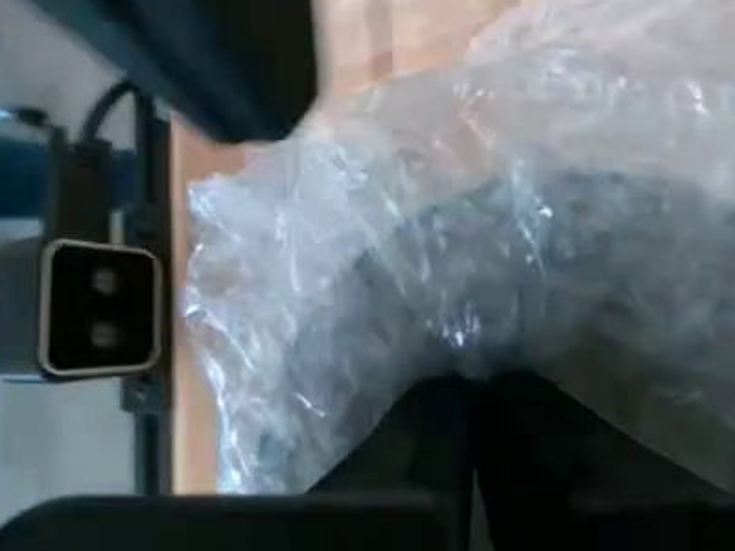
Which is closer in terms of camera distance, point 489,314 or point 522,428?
point 522,428

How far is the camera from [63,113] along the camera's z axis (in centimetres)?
145.2

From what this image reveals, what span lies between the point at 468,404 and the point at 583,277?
0.102 ft

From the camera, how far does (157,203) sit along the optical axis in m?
0.239

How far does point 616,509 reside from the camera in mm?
49

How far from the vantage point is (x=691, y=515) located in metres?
0.036

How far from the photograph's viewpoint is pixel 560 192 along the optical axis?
9.6 centimetres

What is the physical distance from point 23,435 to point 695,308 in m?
1.557

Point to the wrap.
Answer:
[606, 211]

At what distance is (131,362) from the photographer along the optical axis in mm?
213

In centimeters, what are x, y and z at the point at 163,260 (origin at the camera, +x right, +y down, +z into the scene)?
(-7.6, -0.6, 23.2)

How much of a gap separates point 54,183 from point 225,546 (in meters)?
0.208

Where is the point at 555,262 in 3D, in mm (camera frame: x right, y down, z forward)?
(31, -2, 96)

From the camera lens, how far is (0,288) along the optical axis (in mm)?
198

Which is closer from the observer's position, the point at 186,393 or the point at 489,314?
the point at 489,314

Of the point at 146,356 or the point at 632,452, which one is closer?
the point at 632,452

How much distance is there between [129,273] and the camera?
0.707ft
